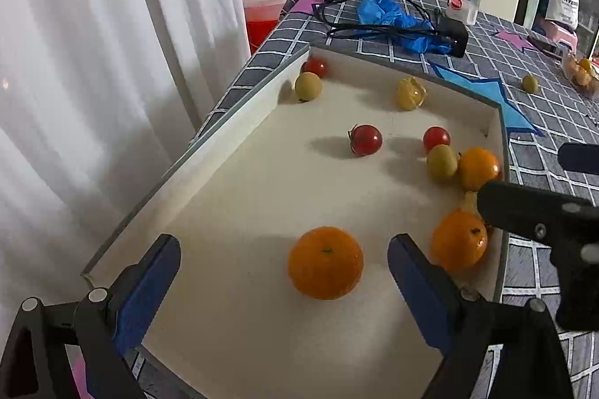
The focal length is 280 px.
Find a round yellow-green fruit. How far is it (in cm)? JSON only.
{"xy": [308, 86], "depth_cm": 24.2}
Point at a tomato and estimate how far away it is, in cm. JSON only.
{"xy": [365, 138], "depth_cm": 19.3}
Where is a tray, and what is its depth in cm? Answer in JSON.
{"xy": [273, 172], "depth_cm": 20.2}
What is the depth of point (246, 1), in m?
0.95
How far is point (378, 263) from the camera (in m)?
0.15
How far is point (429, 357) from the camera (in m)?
0.11
